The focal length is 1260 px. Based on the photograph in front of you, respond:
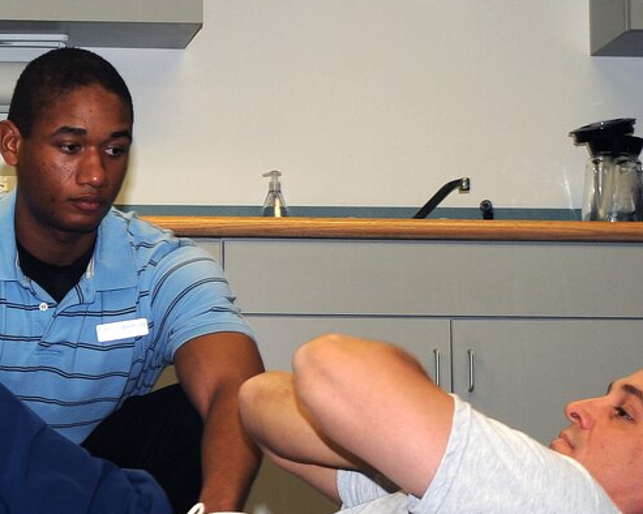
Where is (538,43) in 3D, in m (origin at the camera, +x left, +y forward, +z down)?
(-0.66, 3.92, -0.65)

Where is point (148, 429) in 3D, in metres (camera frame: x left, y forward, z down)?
(0.29, 2.13, 0.29)

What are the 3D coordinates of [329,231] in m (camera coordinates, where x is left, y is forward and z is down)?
(-0.02, 3.11, -0.06)

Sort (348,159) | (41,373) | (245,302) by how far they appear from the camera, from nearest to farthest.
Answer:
1. (41,373)
2. (245,302)
3. (348,159)

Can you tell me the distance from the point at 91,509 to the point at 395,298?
188 centimetres

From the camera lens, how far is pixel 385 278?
10.3 ft

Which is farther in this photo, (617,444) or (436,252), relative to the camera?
(436,252)

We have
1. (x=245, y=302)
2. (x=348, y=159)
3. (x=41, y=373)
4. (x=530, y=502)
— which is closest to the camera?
(x=530, y=502)

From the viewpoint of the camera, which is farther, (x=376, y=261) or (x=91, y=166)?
(x=376, y=261)

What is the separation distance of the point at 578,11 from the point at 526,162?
497mm

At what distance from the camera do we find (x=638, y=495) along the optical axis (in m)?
1.39

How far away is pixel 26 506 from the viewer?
1275 mm

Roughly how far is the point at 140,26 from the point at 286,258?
33.7 inches

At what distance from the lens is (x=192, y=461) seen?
81.7 inches

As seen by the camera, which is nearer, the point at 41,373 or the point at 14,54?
the point at 41,373

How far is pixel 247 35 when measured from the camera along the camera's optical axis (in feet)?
12.5

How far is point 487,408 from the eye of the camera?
3.17 metres

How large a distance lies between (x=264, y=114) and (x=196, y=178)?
0.92ft

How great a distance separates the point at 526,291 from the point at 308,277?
1.81 ft

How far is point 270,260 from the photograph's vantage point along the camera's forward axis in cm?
310

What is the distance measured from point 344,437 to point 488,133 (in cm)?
273

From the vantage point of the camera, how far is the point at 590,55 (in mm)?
3936

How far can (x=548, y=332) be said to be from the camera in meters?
3.19
